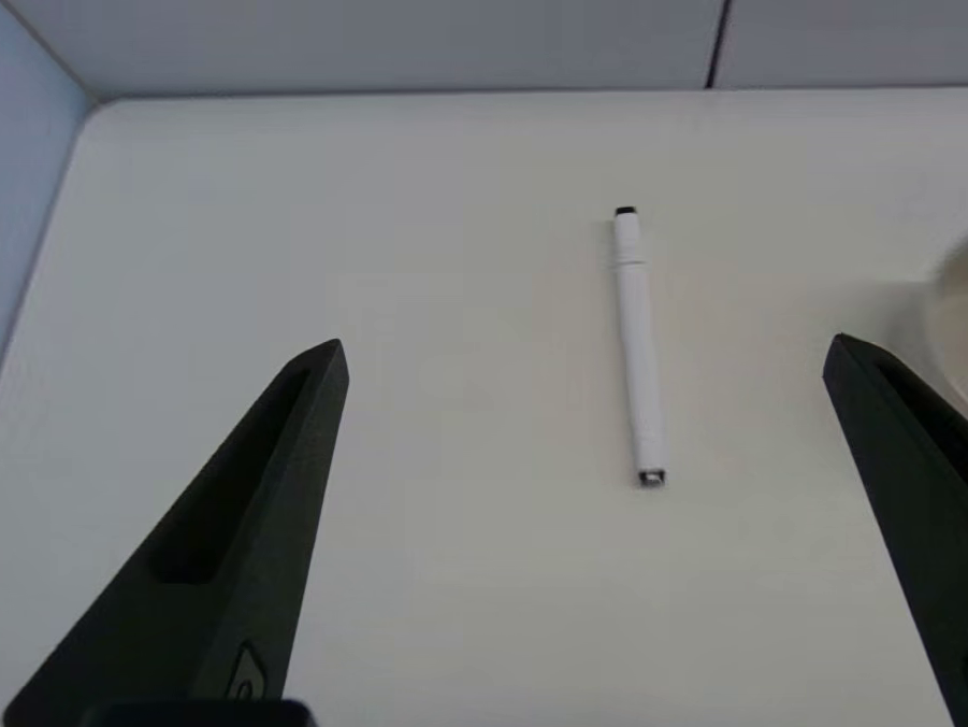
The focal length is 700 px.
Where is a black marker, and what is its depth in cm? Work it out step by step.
Position in the image: (640, 352)
Edge pixels: (623, 206), (652, 486)
Apparent span = √((652 − 623)² + (486 − 206)²) = 281 px
True span ≈ 15.3 cm
Depth = focal length × true span ÷ apparent span = 700 × 15.3 ÷ 281 = 38.1 cm
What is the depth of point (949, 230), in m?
0.375
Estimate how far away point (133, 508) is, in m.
0.355
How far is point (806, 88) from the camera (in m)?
0.415
